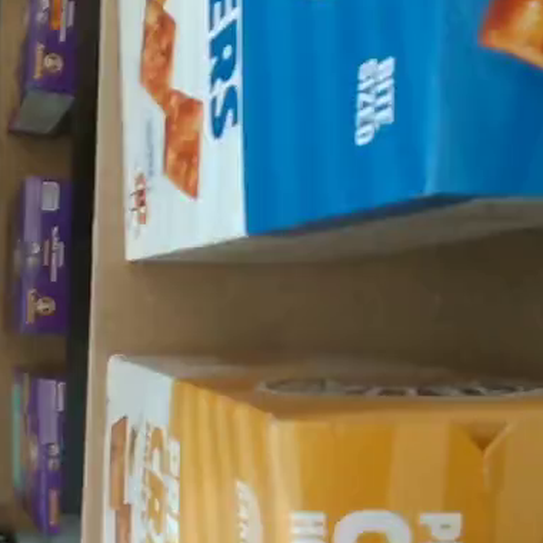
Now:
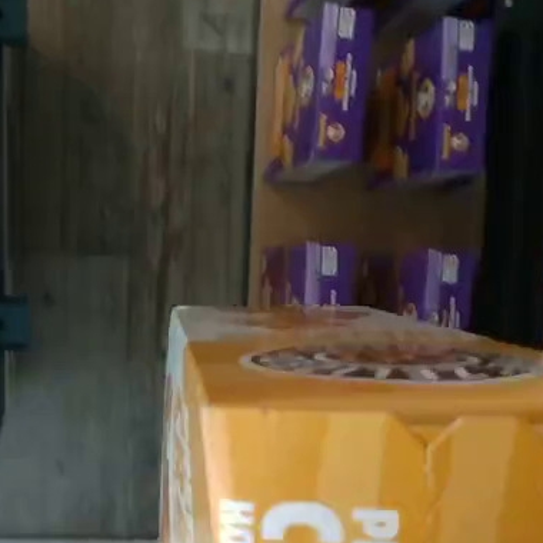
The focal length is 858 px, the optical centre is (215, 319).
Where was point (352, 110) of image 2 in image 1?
[68, 42]
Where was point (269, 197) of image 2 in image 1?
[11, 150]
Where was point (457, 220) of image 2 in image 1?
hidden
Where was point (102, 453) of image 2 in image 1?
out of view
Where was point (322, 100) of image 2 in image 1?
[36, 29]
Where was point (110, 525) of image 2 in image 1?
out of view
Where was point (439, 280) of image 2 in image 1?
hidden
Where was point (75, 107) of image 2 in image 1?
out of view
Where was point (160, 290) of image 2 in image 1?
out of view
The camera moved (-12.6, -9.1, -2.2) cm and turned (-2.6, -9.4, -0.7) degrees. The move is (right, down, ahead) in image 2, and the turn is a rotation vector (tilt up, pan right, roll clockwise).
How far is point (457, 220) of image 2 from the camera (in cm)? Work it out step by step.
In image 1: hidden, so can't triangulate
Estimated depth ≈ 102.2 cm
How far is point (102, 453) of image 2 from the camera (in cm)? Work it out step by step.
In image 1: out of view, so can't triangulate
Estimated depth ≈ 105.3 cm
